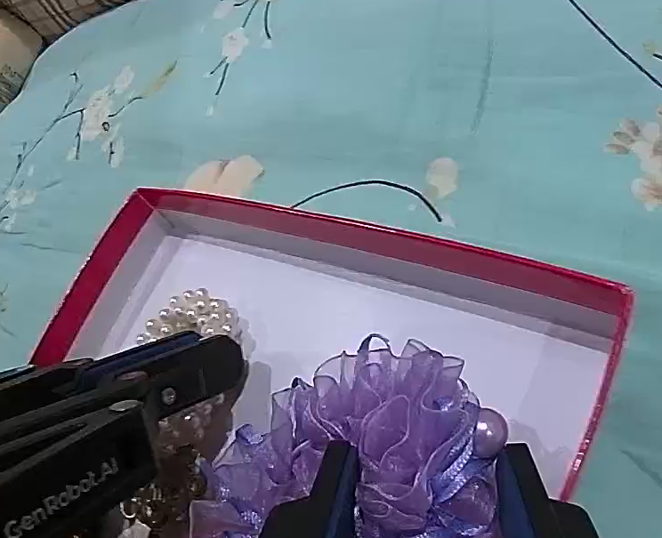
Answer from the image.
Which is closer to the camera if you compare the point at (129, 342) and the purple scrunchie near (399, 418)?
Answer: purple scrunchie near (399, 418)
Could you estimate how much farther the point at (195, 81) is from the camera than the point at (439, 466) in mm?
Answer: 164
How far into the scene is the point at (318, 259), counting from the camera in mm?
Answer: 198
